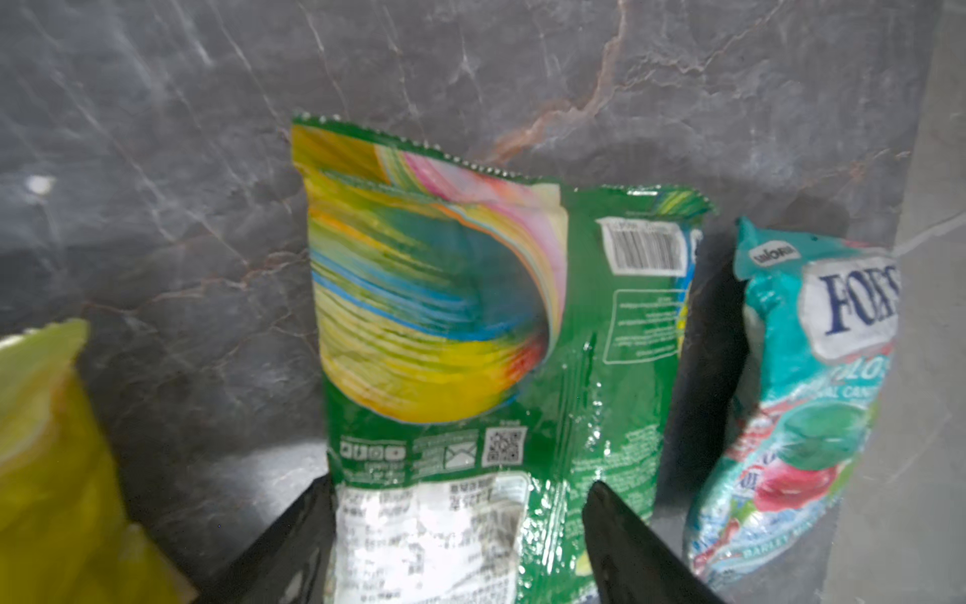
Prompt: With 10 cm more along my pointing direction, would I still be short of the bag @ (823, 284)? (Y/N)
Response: N

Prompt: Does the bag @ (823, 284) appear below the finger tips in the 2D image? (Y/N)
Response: N

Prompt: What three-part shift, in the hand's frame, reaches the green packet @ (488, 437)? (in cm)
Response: right by 0.8, up by 1.6, forward by 0.4

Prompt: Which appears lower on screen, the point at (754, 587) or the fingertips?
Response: the point at (754, 587)

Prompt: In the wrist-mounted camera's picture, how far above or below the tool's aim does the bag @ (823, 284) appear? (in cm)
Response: up by 3.8

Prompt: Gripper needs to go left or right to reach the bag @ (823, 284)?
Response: right

